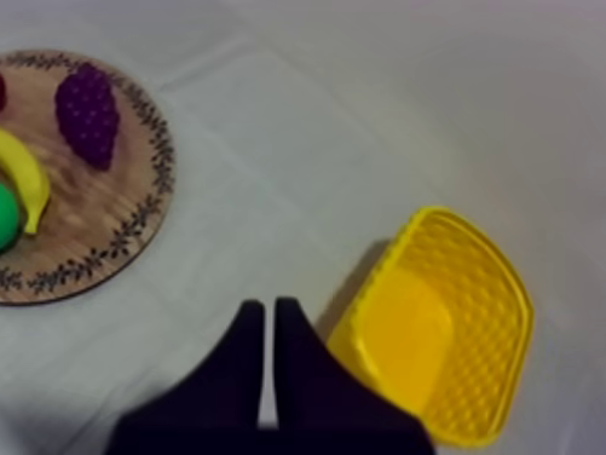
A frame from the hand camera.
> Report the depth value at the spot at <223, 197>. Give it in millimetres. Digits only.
477
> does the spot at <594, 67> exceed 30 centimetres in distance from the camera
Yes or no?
Yes
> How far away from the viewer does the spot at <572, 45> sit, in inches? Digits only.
17.5
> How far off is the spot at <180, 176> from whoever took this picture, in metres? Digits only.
0.468
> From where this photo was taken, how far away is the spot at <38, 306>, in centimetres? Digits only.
34.3
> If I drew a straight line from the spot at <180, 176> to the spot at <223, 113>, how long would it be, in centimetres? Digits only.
10.8
